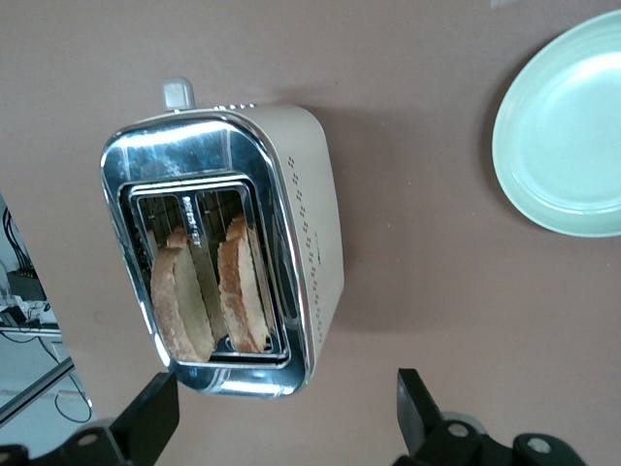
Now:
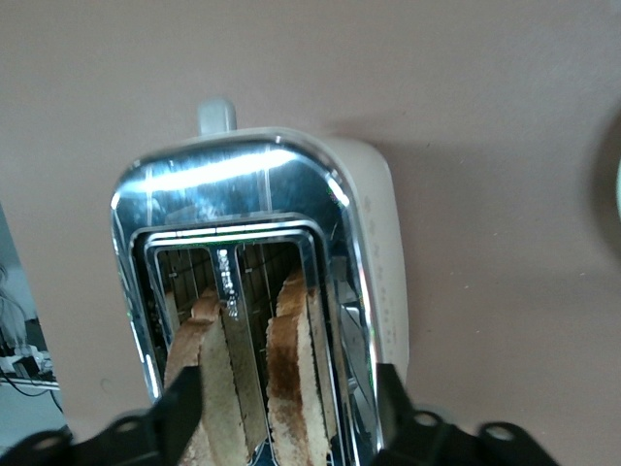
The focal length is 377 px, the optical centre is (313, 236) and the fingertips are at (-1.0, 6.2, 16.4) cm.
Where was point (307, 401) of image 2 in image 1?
[248, 297]
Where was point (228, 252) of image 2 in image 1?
[191, 199]
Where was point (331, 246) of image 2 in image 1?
[260, 192]
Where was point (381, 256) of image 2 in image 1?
[304, 200]
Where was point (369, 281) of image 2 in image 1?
[290, 216]
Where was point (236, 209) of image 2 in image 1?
[194, 167]
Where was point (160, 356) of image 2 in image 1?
[146, 276]
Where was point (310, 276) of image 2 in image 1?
[249, 214]
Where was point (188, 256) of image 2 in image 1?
[162, 203]
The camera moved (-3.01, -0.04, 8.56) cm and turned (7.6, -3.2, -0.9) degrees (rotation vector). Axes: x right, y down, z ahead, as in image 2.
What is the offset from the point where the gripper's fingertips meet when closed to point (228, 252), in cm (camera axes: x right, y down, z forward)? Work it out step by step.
Match in image 1: (191, 199)
Lens distortion: small, but there's too little parallax to triangulate reliably
Depth by eye ≈ 20.0 cm
Right of the camera = (x - centre x) * depth / focal length = (228 - 313) * 20.0 / 377 = -4.5 cm
Down from the camera = (y - centre y) * depth / focal length = (252 - 236) * 20.0 / 377 = 0.8 cm
Offset = (right, down, depth) - fingertips = (-4.5, 0.8, 20.0) - (-1.0, 6.2, 16.4) = (-3.5, -5.4, 3.6) cm
Between the fingers? no
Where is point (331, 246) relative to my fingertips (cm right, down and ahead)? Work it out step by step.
Match in image 1: (260, 192)
Lens distortion: small
With the camera's turn undone = (260, 192) rotated by (-7.6, 3.2, 0.9) degrees = (282, 242)
Parallax in x = 282 - 331 = -49 px
Pixels from centre = 282 - 313 = -31 px
Depth = (focal length * move right - pixels from centre * move ahead) / parallax = (377 * (-3.01) - (-31) * 8.56) / (-49) = (-1134.77 - (-265.36)) / (-49) = -869.41 / (-49) = 17.7 cm
Right of the camera = (x - centre x) * depth / focal length = (331 - 313) * 17.7 / 377 = 0.8 cm
Down from the camera = (y - centre y) * depth / focal length = (246 - 236) * 17.7 / 377 = 0.5 cm
Offset = (right, down, depth) - fingertips = (0.8, 0.5, 17.7) - (-1.0, 6.2, 16.4) = (1.8, -5.7, 1.3) cm
Between the fingers? no
